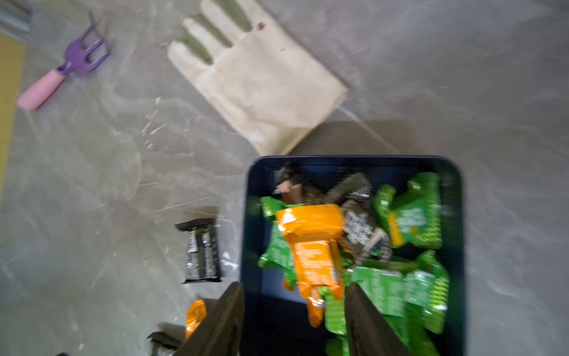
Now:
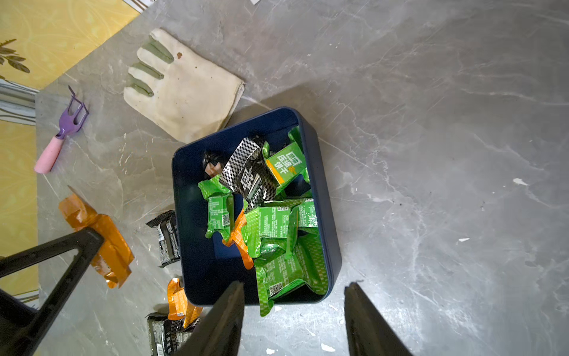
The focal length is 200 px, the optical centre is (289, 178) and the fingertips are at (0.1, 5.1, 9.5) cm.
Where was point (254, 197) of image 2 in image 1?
[367, 255]
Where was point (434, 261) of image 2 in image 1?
out of view
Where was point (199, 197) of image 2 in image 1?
[259, 215]
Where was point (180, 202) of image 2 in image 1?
[245, 222]
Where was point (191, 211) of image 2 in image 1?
[251, 232]
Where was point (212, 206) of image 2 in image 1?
[277, 234]
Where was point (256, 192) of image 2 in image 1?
[373, 251]
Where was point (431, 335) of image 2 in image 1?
out of view
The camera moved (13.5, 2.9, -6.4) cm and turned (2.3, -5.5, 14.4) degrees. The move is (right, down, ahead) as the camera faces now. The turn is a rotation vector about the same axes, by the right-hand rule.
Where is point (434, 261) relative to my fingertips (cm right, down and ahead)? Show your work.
Same point in image 1: out of view, so can't triangulate
Depth by eye: about 20.5 cm
Right of the camera: about 14.9 cm
Down from the camera: about 7.9 cm
Offset = (right, down, depth) - fingertips = (14.9, 7.9, 20.5) - (0.1, 5.1, 9.5) = (14.8, 2.8, 11.0) cm
Between the fingers? no
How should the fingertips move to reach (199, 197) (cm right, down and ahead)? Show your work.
Same point in image 1: (259, 215)
Lens distortion: small
Without the rotation = (259, 215) rotated by (-2.3, 5.5, -14.4) degrees = (289, 227)
Disparity in x = 289 - 199 = 90 px
Pixels from centre = 289 - 289 = 0 px
Depth = (focal length * move right - pixels from centre * move ahead) / disparity = (200 * 13.5 - 0 * (-6.4)) / 90 = (2700 - 0) / 90 = 2700 / 90 = 30.0 cm
Right of the camera: about -13.5 cm
Down from the camera: about 2.6 cm
Offset = (right, down, depth) - fingertips = (-13.5, 2.6, 30.0) - (0.1, 5.1, 9.5) = (-13.6, -2.5, 20.5) cm
Between the fingers? no
